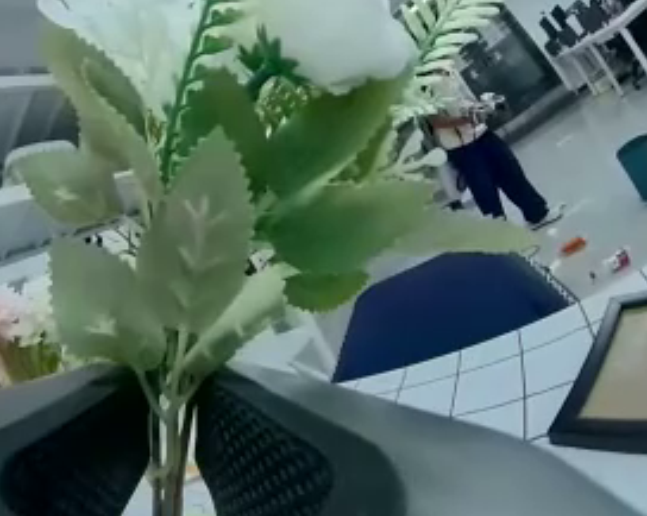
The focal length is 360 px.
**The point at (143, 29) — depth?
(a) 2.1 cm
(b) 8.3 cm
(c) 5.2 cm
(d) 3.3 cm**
b

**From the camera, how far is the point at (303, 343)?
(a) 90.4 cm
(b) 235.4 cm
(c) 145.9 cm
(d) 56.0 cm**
c

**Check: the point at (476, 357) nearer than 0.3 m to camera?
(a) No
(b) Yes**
a

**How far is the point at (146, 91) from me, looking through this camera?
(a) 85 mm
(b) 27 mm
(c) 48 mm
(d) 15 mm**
a

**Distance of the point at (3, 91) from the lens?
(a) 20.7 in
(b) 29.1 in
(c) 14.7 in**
b

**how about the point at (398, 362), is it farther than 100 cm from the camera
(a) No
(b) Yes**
a

